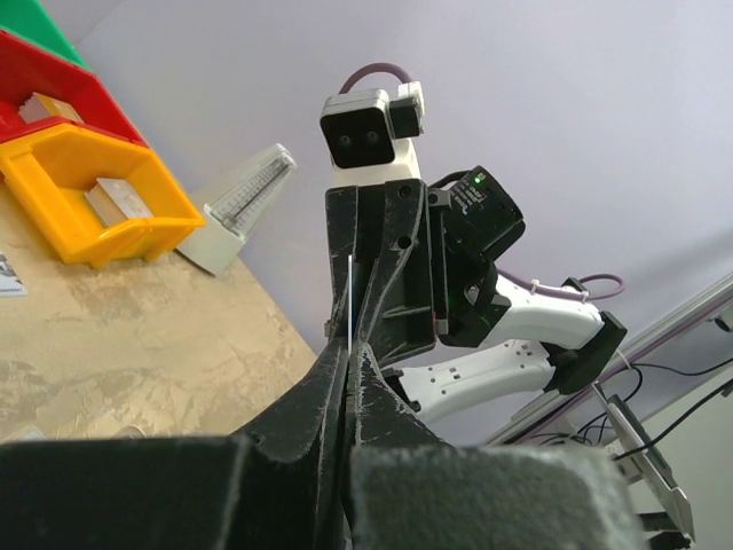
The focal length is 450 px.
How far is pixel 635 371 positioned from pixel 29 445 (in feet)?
2.874

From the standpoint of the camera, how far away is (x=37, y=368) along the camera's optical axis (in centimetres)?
32.7

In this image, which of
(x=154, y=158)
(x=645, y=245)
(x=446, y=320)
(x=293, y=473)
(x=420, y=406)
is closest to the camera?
(x=293, y=473)

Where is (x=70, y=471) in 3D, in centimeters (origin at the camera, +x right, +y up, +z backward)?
(-2.1, -1.4, -3.1)

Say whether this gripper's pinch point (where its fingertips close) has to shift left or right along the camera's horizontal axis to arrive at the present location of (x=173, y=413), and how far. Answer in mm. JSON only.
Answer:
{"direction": "left", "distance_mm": 180}

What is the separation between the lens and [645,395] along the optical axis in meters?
0.774

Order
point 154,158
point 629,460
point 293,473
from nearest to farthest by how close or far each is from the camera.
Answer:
point 293,473, point 154,158, point 629,460

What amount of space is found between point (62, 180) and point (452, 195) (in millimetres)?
417

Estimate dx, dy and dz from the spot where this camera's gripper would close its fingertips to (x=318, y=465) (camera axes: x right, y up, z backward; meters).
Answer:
(0.000, -0.005, 0.079)

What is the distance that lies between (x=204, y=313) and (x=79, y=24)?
591mm

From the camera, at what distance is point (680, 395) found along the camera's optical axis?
0.769 metres

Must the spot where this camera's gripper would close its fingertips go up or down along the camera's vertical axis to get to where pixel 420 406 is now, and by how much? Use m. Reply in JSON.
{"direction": "down", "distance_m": 0.117}

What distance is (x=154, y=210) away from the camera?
0.555 m

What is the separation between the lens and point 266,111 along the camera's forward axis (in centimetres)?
77.6

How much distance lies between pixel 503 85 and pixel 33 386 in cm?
73.3

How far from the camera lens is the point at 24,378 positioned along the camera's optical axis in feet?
1.034

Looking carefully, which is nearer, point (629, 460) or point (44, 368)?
point (44, 368)

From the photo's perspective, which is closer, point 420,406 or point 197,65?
point 420,406

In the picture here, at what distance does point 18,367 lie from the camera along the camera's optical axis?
316 millimetres

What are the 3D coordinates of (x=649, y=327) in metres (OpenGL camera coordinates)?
(0.473, -0.083, -0.757)

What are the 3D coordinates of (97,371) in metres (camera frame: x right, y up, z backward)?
(-0.233, -0.078, -0.372)

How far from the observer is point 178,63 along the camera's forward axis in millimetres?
783

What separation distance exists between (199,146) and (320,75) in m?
0.248

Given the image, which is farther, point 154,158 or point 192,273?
point 192,273

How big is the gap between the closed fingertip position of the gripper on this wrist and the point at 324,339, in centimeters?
67.9

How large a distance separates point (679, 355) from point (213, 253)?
781 mm

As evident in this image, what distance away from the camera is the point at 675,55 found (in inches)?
27.34
